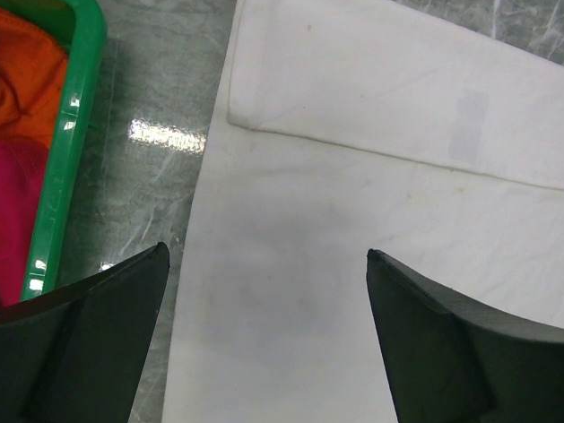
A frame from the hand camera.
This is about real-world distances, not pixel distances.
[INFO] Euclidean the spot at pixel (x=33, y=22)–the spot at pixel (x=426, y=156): 28 cm
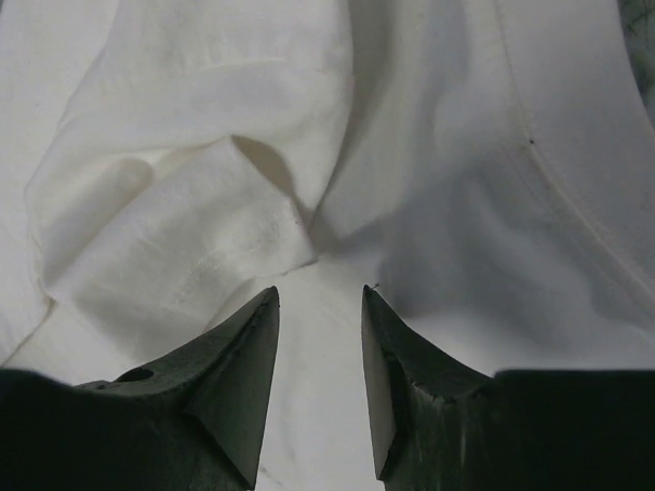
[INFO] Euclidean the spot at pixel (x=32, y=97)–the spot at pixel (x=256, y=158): 14 cm
